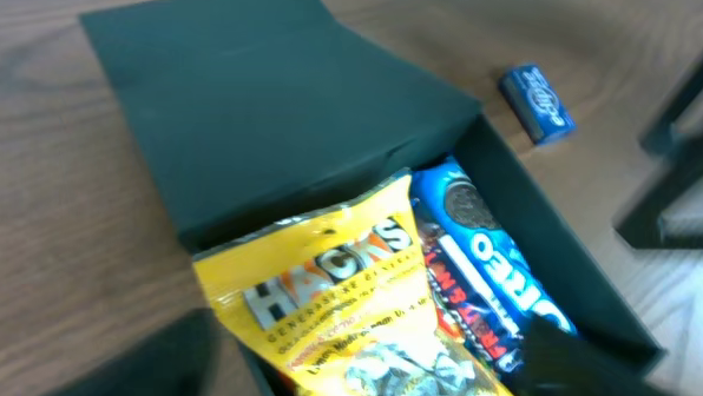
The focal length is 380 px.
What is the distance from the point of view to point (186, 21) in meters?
0.328

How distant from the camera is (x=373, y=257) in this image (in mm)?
190

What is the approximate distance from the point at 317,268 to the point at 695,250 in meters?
0.144

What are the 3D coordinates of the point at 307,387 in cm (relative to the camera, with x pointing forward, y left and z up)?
(16.3, 1.9, -8.0)

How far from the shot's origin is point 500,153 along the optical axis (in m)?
0.251

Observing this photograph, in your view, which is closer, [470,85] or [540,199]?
[540,199]

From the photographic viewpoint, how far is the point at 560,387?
72 mm

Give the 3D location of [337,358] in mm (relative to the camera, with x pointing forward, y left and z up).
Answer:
(172, 6, -72)

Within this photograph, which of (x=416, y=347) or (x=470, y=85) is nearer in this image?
(x=416, y=347)

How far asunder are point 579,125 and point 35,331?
46.6cm

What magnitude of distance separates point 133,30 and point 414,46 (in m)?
0.247

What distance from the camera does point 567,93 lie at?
0.396 meters

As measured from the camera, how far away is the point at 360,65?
0.970ft

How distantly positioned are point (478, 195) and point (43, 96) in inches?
12.49

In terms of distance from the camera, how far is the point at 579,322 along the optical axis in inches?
9.72

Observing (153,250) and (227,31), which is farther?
(227,31)

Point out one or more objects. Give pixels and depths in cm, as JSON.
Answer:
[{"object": "small blue packet", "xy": [538, 100], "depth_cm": 34.9}, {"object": "yellow packet", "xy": [337, 301], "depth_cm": 17.7}]

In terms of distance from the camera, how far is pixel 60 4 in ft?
1.017
